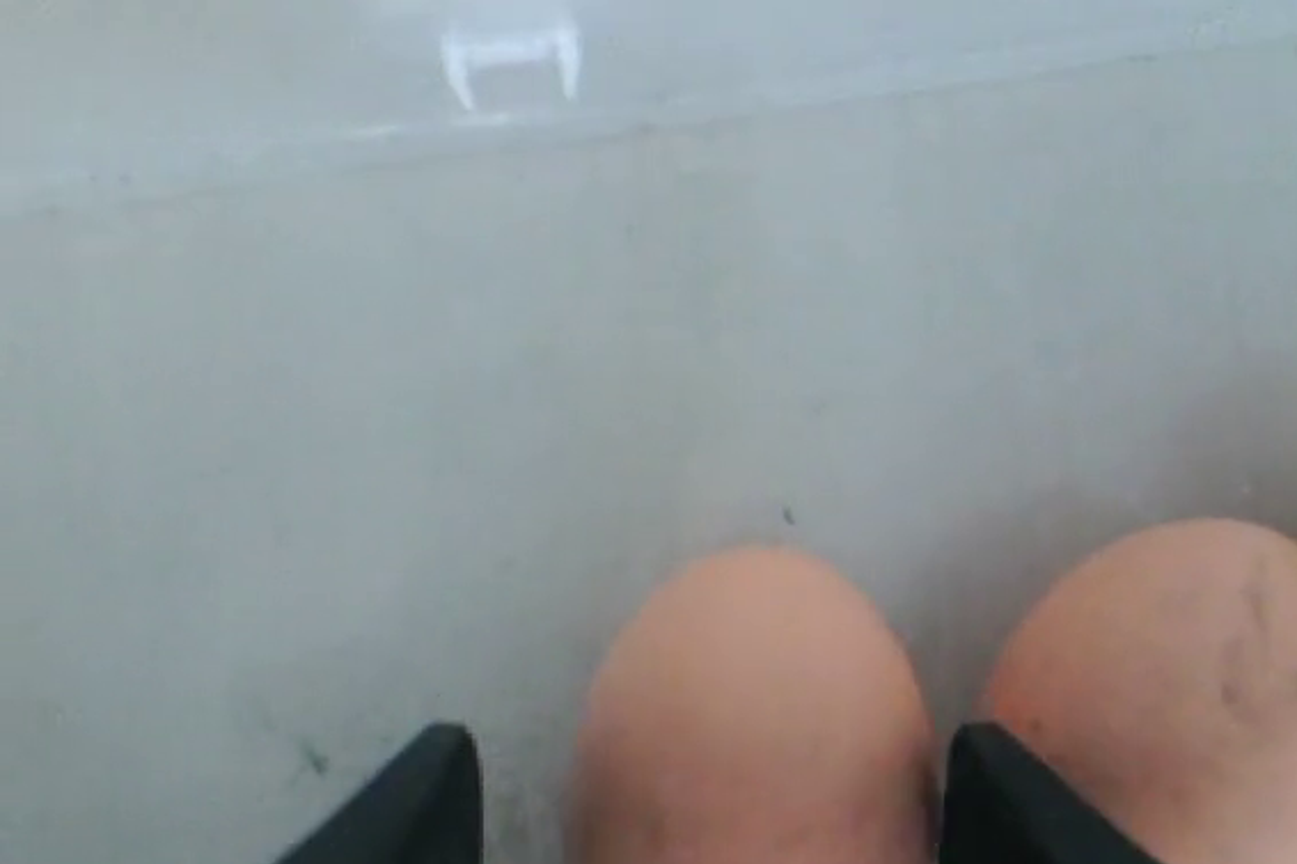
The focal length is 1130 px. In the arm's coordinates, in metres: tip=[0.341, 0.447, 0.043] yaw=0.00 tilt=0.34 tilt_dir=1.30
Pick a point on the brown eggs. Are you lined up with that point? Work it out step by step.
Brown eggs: pixel (755, 803)
Where the gripper would land: (725, 804)
Offset right in the image ≈ 0.002 m
Offset up in the image ≈ 0.003 m
Image right, in the arm's axes = (cos(yaw), sin(yaw)) = (cos(0.00), sin(0.00)) = (1.000, 0.000)
Image up, in the arm's axes = (-sin(yaw), cos(yaw)) = (0.000, 1.000)
Move = offset right × image right + offset up × image up = 0.002 × (1.000, 0.000) + 0.003 × (0.000, 1.000) = (0.002, 0.003) m
Goal = tip + move = (0.341, 0.447) + (0.002, 0.003) = (0.343, 0.450) m
Distance to move = √(0.002² + 0.003²) = 0.004 m
Lined up (within 0.02 m)? 0.004 < 0.02, so yes
